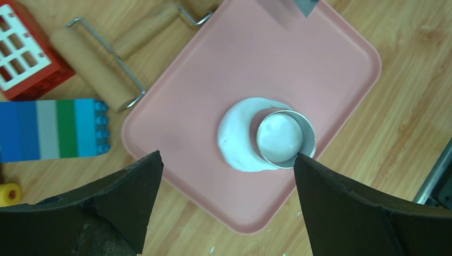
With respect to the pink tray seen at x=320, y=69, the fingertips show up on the left side of the frame.
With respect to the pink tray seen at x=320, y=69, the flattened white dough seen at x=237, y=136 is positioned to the left in the frame.
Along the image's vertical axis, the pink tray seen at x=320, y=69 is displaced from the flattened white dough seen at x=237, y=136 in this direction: up.
